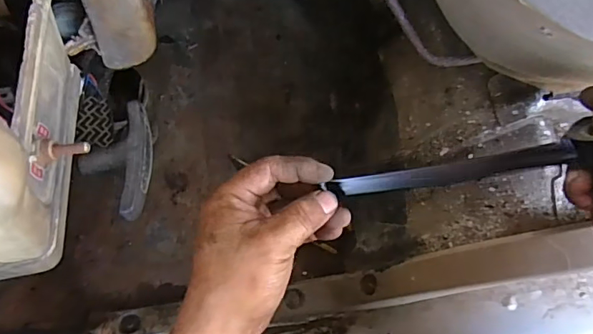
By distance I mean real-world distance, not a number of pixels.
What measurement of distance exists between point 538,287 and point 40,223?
0.45m

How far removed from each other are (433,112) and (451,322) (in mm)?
230

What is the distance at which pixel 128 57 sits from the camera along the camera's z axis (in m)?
0.30

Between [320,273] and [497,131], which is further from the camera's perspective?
[320,273]

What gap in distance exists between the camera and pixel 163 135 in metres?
0.68

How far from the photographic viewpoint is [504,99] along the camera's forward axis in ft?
1.51

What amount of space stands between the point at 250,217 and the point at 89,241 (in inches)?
16.36

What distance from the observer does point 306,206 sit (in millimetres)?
324

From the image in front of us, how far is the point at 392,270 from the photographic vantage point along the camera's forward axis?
0.54 metres

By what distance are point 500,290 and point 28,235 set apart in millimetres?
447

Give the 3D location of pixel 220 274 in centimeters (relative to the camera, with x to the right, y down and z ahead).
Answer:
(-4.8, 6.7, 30.4)

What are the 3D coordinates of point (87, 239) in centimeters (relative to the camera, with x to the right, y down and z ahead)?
(-28.5, 9.8, 64.3)

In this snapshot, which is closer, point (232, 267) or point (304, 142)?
point (232, 267)

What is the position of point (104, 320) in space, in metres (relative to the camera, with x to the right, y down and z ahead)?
(-0.239, 0.188, 0.596)

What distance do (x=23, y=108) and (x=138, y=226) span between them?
0.48m

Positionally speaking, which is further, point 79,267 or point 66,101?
point 79,267

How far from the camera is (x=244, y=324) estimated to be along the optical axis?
0.31 metres

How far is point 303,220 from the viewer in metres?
0.32

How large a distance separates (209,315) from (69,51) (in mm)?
186

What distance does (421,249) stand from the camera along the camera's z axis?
0.53 metres

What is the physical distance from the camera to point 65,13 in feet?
0.89

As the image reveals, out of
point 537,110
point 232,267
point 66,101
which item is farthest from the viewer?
point 537,110

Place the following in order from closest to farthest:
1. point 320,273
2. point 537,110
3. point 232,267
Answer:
point 232,267 < point 537,110 < point 320,273
